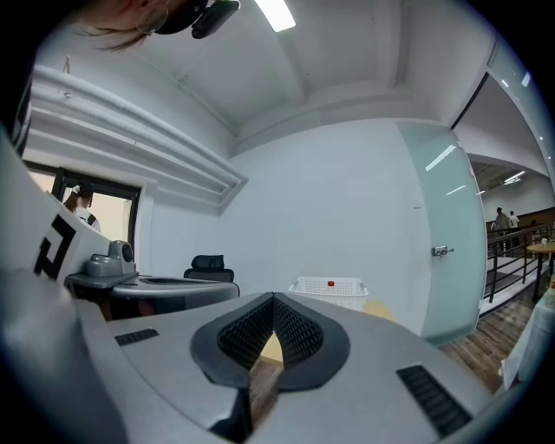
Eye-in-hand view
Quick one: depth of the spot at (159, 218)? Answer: ~3.7 ft
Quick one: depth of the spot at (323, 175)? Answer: ~4.1 ft
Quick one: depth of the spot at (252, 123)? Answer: ~6.0 ft
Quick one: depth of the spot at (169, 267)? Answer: ~3.9 ft
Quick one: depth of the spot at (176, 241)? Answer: ~4.2 ft
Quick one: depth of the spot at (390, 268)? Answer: ~3.1 ft
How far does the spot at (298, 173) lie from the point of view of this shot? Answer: ~4.5 ft
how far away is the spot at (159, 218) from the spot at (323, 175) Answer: ~5.8 ft
